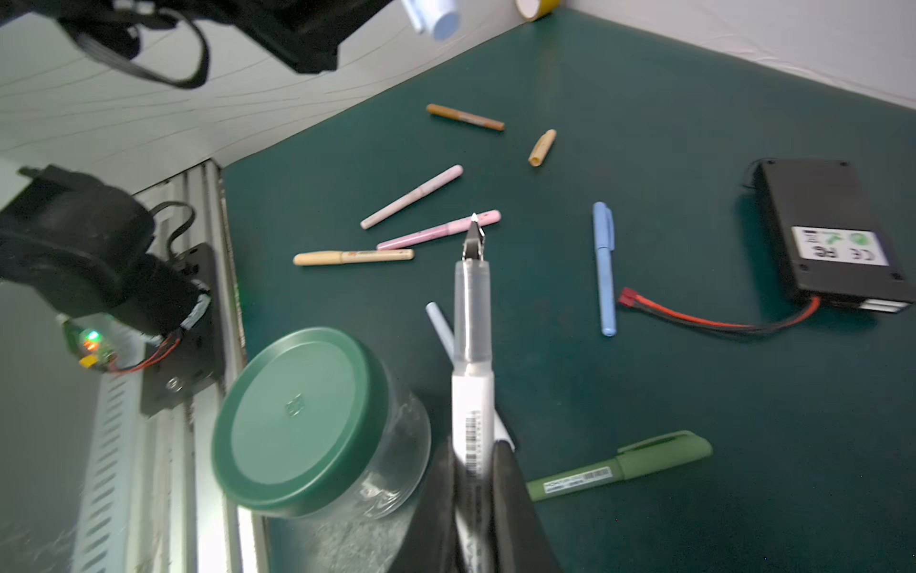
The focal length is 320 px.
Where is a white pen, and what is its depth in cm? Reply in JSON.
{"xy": [453, 172], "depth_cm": 40.1}
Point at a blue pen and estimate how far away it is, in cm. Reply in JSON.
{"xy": [602, 216], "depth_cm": 32.2}
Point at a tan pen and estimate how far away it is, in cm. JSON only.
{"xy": [322, 257], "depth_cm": 35.5}
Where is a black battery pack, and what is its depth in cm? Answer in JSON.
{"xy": [835, 255], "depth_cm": 24.4}
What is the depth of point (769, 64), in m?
0.44
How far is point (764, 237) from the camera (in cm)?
29.2
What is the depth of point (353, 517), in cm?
19.8
